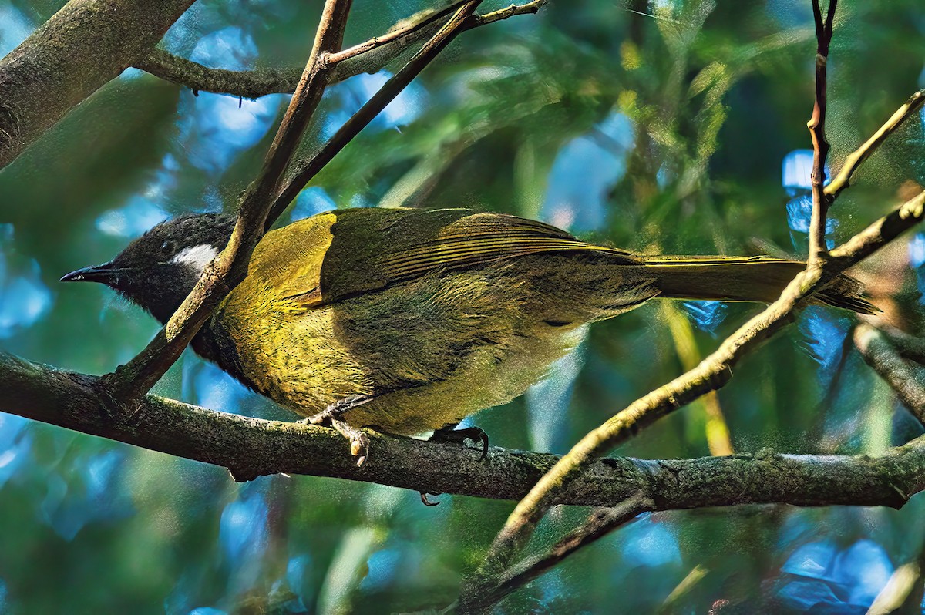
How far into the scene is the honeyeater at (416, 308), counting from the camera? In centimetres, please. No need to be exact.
24
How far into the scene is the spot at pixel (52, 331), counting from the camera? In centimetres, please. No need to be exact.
24
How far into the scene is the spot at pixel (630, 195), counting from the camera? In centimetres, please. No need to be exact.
25
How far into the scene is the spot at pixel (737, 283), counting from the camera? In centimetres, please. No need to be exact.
24
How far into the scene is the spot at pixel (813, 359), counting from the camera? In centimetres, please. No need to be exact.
25
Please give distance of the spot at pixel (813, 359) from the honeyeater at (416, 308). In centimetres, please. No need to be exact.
8
